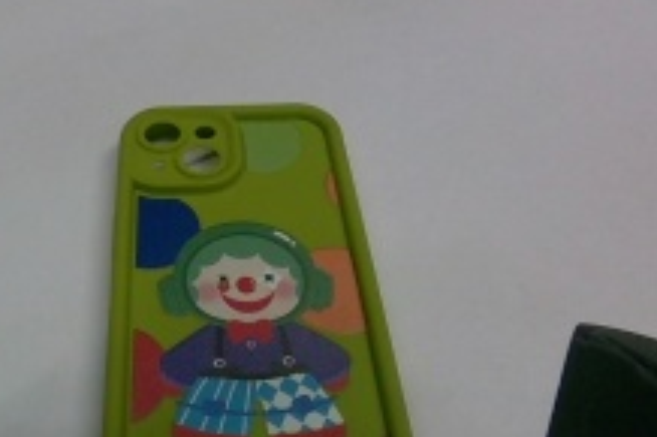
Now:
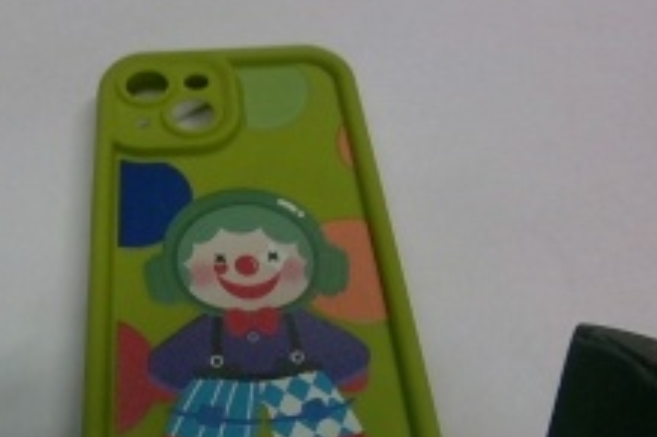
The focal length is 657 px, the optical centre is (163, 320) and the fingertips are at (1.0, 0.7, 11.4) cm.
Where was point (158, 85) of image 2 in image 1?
[172, 135]
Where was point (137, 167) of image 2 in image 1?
[153, 202]
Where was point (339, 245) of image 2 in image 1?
[325, 269]
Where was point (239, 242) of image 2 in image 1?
[240, 266]
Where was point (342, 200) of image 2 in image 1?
[329, 232]
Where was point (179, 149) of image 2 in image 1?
[189, 187]
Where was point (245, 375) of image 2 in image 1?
[243, 375]
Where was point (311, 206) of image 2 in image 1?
[302, 237]
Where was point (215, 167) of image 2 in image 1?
[220, 203]
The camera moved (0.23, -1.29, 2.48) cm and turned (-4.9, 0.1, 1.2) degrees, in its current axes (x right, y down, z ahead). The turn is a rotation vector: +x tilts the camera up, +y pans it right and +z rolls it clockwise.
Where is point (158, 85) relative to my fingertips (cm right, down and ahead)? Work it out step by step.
In image 1: (172, 135)
Lens distortion: small
Without the rotation = (172, 135) rotated by (4.9, -0.1, -1.2) degrees = (167, 73)
Disparity in y = 73 - 85 = -12 px
Pixels from centre = 73 - 320 = -247 px
Depth = (focal length × move down - pixels from centre × move ahead) / disparity = (657 × (-1.29) - (-247) × 2.48) / (-12) = (-847.53 - (-612.56)) / (-12) = -234.97 / (-12) = 19.6 cm
Right of the camera = (x - centre x) × depth / focal length = (158 - 163) × 19.6 / 657 = -0.1 cm
Down from the camera = (y - centre y) × depth / focal length = (85 - 320) × 19.6 / 657 = -7.0 cm
Offset = (right, down, depth) - fingertips = (-0.1, -7.0, 19.6) - (1.0, 0.7, 11.4) = (-1.1, -7.7, 8.2) cm
Would closing now pinch that exact spot? no
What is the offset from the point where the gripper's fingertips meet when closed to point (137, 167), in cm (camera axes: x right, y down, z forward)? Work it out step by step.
In image 1: (153, 202)
Lens distortion: small
Without the rotation = (153, 202) rotated by (4.9, -0.1, -1.2) degrees = (149, 143)
Disparity in y = 143 - 167 = -24 px
Pixels from centre = 143 - 320 = -177 px
Depth = (focal length × move down - pixels from centre × move ahead) / disparity = (657 × (-1.29) - (-177) × 2.48) / (-24) = (-847.53 - (-438.96)) / (-24) = -408.57 / (-24) = 17.0 cm
Right of the camera = (x - centre x) × depth / focal length = (137 - 163) × 17.0 / 657 = -0.7 cm
Down from the camera = (y - centre y) × depth / focal length = (167 - 320) × 17.0 / 657 = -4.0 cm
Offset = (right, down, depth) - fingertips = (-0.7, -4.0, 17.0) - (1.0, 0.7, 11.4) = (-1.7, -4.7, 5.6) cm
Would closing now pinch that exact spot? no
